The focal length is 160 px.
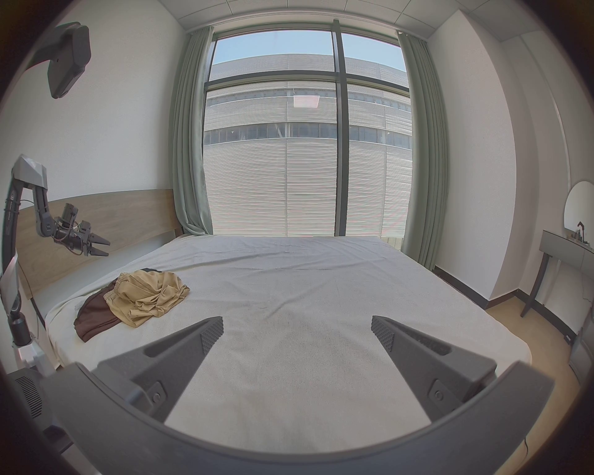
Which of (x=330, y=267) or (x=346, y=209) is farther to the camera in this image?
(x=346, y=209)

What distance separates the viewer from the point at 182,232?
142.9 cm

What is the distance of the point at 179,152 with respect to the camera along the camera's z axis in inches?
46.25

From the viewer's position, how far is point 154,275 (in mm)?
530

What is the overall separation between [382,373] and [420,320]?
0.26 metres

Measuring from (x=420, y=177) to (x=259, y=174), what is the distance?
1.57 metres

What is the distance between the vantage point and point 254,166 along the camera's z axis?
1447 mm

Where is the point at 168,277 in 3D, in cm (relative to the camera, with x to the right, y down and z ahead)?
(-54.5, 17.0, 55.5)

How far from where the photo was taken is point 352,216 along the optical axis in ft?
4.92

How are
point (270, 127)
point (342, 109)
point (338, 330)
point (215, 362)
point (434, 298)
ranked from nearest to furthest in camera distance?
1. point (215, 362)
2. point (338, 330)
3. point (434, 298)
4. point (342, 109)
5. point (270, 127)

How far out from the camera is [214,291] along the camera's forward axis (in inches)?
23.57

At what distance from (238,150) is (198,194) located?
1.892 ft

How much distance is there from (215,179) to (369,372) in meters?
1.77

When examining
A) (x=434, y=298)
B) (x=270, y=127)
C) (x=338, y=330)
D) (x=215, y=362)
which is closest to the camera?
(x=215, y=362)

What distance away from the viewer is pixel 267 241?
51.43 inches

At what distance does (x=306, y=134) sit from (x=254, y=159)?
0.56 m

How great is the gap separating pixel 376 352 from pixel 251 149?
66.93 inches

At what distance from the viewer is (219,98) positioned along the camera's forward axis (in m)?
1.24

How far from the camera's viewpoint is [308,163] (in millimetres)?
1468

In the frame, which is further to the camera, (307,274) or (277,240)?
(277,240)

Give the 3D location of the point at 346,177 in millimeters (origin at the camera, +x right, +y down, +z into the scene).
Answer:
(453, -552, 1375)

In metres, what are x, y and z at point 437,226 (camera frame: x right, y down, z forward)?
(1.487, -0.118, 1.341)
